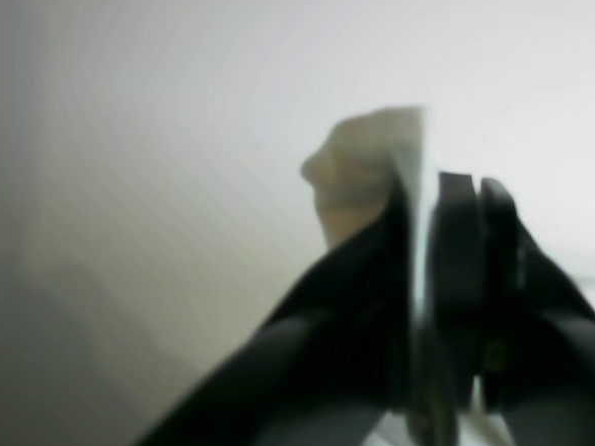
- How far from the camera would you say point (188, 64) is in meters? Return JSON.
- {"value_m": 0.359}
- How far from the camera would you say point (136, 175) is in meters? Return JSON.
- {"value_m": 0.377}
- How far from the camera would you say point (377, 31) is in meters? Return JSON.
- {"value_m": 0.338}
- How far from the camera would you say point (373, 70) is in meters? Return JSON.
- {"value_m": 0.341}
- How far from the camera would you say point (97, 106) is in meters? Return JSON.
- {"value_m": 0.376}
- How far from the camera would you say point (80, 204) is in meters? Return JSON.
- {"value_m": 0.387}
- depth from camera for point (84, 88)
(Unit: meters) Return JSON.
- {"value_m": 0.376}
